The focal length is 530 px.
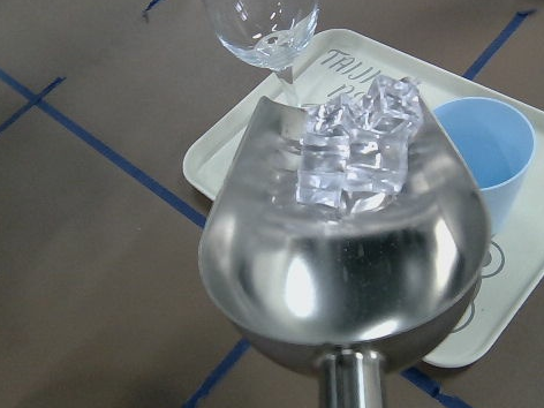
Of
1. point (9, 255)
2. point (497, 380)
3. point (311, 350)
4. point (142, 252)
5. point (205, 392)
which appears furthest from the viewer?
point (9, 255)

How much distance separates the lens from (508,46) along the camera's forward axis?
475 mm

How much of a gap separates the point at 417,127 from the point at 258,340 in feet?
0.320

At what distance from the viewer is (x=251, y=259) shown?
0.584 ft

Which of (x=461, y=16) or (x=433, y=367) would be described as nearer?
(x=433, y=367)

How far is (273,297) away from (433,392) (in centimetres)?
21.2

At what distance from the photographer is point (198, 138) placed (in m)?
0.513

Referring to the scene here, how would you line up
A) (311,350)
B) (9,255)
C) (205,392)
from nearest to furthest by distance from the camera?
(311,350)
(205,392)
(9,255)

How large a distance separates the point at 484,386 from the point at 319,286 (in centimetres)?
21.7

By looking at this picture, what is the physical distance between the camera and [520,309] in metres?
0.344

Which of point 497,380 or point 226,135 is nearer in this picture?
point 497,380

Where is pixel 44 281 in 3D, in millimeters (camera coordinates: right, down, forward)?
(-193, 66, 467)

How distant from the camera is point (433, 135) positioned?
0.632ft

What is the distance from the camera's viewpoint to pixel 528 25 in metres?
0.483

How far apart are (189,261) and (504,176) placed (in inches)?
9.87

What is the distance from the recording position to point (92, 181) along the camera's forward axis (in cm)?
51.9

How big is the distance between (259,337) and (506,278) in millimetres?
254

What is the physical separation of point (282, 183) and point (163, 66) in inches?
17.27

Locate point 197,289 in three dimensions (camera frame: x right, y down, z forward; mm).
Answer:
(-58, 67, 421)

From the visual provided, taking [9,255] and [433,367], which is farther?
[9,255]

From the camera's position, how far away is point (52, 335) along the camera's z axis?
0.434 m

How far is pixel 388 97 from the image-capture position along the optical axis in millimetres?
208

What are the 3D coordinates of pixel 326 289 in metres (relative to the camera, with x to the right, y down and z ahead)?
(0.017, 0.027, 0.165)
